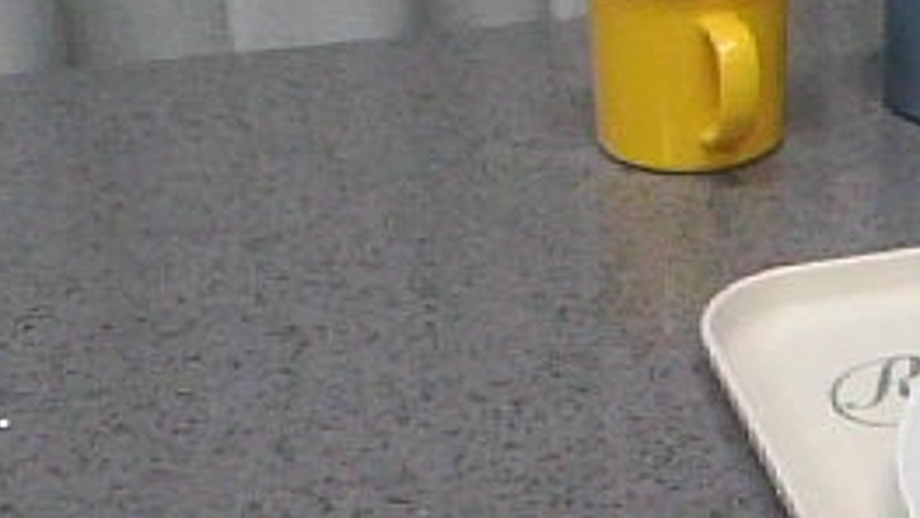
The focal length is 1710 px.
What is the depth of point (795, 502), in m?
0.394
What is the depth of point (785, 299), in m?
0.491
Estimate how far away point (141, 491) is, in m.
0.427
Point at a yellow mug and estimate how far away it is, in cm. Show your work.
Pixel: (669, 110)
Endpoints: (592, 43), (785, 43)
Apparent span = 785 − 592 = 193 px
Real span ≈ 6.6 cm
Distance from the camera = focal length × real span ÷ apparent span = 1710 × 6.6 ÷ 193 = 58.5 cm
